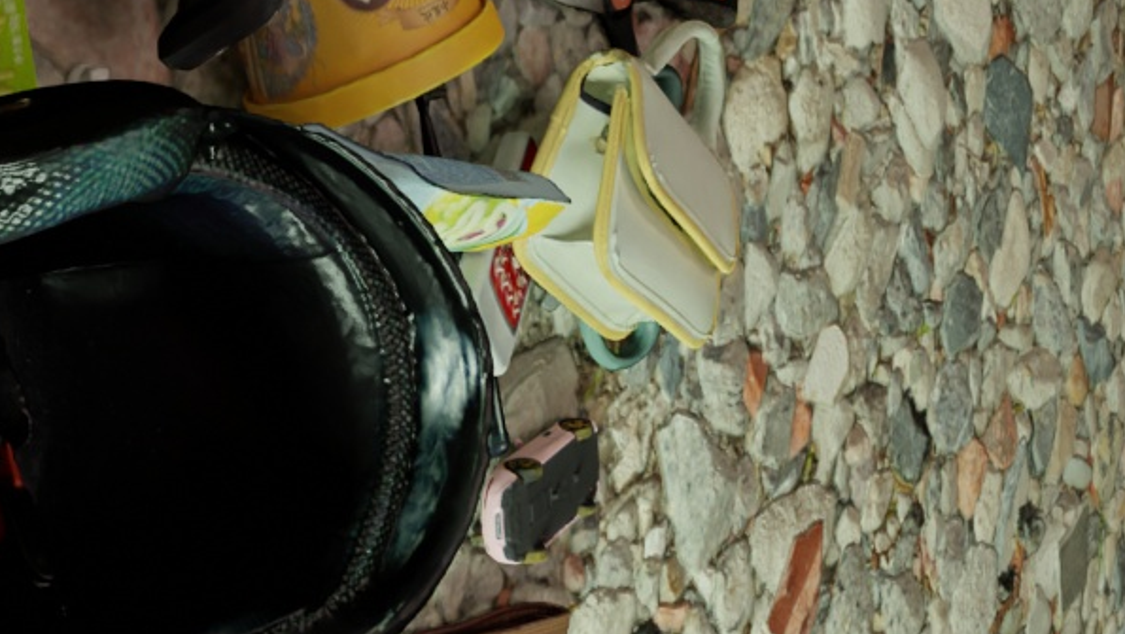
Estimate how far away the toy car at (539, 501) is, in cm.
94.2
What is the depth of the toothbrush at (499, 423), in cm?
88.5
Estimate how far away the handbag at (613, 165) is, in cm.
92.1
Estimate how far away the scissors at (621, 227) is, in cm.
98.3
